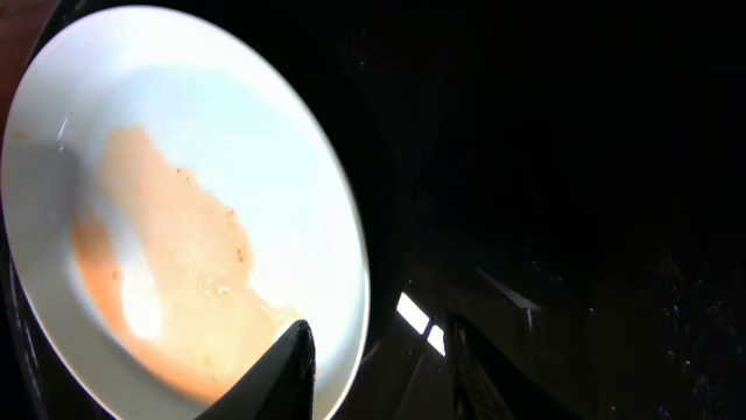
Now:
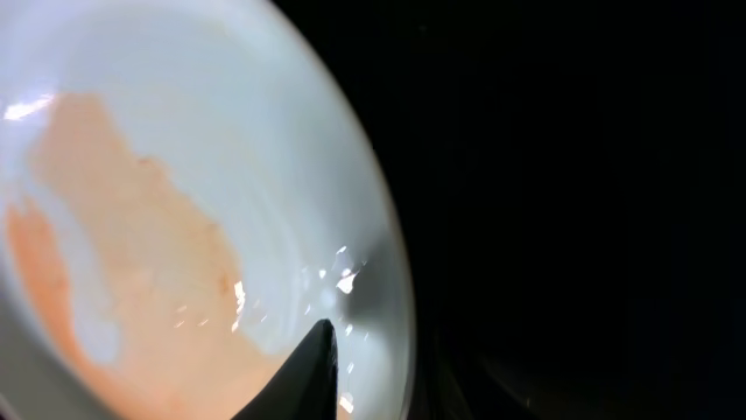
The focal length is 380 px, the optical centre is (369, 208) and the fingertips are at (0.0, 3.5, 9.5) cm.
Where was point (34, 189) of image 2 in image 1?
[93, 201]
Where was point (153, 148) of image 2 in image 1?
[184, 159]
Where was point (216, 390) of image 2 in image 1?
[236, 345]
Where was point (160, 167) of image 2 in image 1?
[189, 173]
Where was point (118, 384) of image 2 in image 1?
[160, 350]
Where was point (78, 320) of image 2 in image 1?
[129, 303]
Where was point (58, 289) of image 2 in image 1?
[112, 280]
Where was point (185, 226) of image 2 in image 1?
[209, 218]
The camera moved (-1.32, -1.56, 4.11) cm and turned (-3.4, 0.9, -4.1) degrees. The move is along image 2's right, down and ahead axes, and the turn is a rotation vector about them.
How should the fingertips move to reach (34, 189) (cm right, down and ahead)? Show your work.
Match in image 1: (93, 201)
Lens distortion: small
Without the rotation = (93, 201) rotated by (3.4, -0.9, 4.1) degrees = (85, 158)
Disparity in x = 85 - 34 = 51 px
Pixels from centre = 85 - 369 = -284 px
Depth = (focal length * move right - pixels from centre * move ahead) / disparity = (380 * (-1.32) - (-284) * 4.11) / 51 = (-501.6 - (-1167.24)) / 51 = 665.64 / 51 = 13.1 cm
Right of the camera ~ -11.7 cm
Down from the camera ~ -0.7 cm
Offset = (right, down, depth) - fingertips = (-11.7, -0.7, 13.1) - (0.0, 3.5, 9.5) = (-11.7, -4.2, 3.6) cm
Between the fingers? no
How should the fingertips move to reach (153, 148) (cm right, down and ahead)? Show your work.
Match in image 1: (184, 159)
Lens distortion: small
Without the rotation = (184, 159) rotated by (3.4, -0.9, 4.1) degrees = (179, 122)
Disparity in x = 179 - 153 = 26 px
Pixels from centre = 179 - 369 = -190 px
Depth = (focal length * move right - pixels from centre * move ahead) / disparity = (380 * (-1.32) - (-190) * 4.11) / 26 = (-501.6 - (-780.9)) / 26 = 279.3 / 26 = 10.7 cm
Right of the camera = (x - centre x) * depth / focal length = (153 - 369) * 10.7 / 380 = -6.1 cm
Down from the camera = (y - centre y) * depth / focal length = (148 - 208) * 10.7 / 380 = -1.7 cm
Offset = (right, down, depth) - fingertips = (-6.1, -1.7, 10.7) - (0.0, 3.5, 9.5) = (-6.1, -5.2, 1.2) cm
Between the fingers? no
